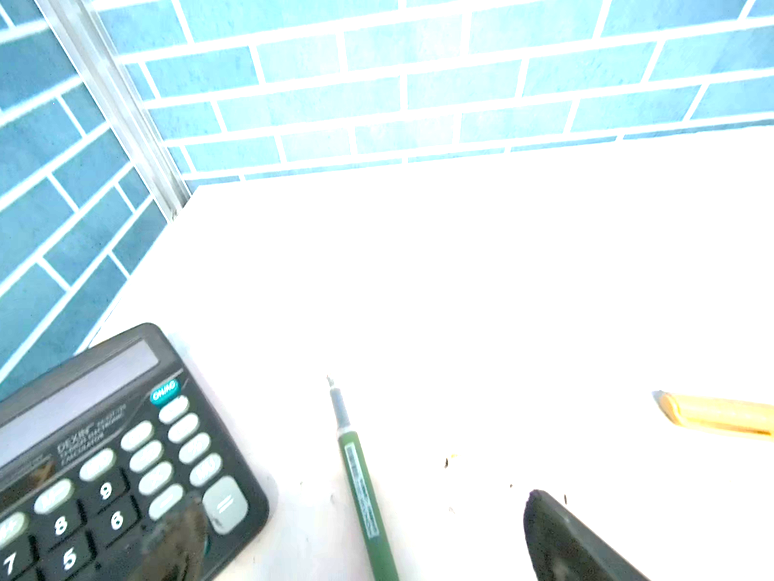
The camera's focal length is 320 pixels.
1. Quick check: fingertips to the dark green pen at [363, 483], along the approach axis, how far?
5.3 cm
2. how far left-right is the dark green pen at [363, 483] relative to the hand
Right by 0.2 cm
